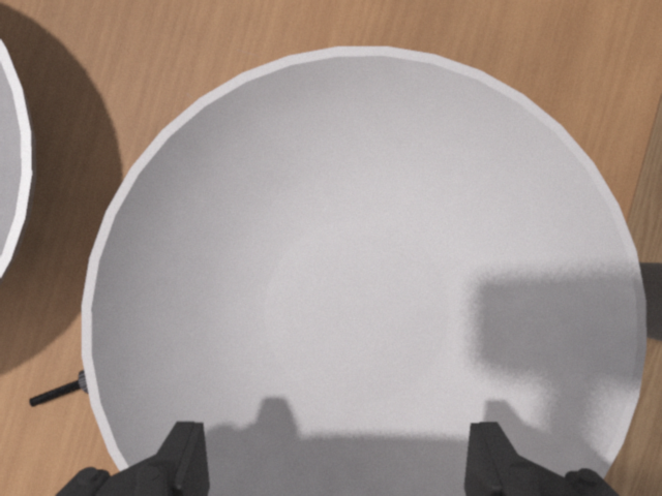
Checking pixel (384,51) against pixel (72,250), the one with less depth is pixel (384,51).
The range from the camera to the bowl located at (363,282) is 8.9 inches.
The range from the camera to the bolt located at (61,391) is 8.7 inches.
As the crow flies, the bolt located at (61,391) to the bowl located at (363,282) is 4.9 inches.
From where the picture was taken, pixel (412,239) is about 8.9 inches away.
